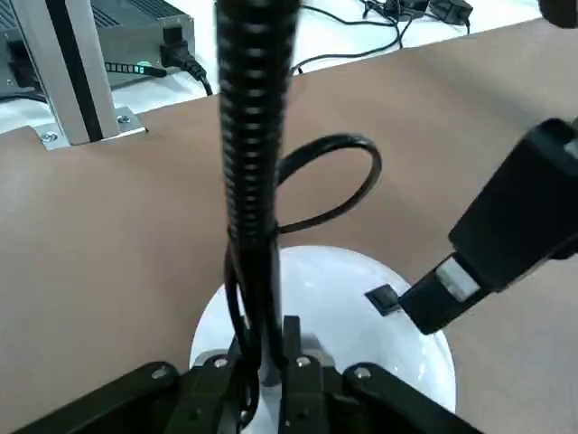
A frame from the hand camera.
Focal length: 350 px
viewer distance to the black gooseneck at (253, 136) ... 58 millimetres
the metal post at (63, 72) depth from viewpoint ... 236 millimetres
far object pixel (36, 371) vs pixel (536, 94) ... pixel (536, 94)
camera range gap pixel (477, 147) over pixel (384, 259) ... 128 millimetres
Euclidean distance pixel (536, 94) to the metal post at (63, 72) ... 589 millimetres
pixel (444, 38) z-depth ... 624 millimetres
farther item, pixel (388, 108) vs pixel (296, 185) ... pixel (388, 108)
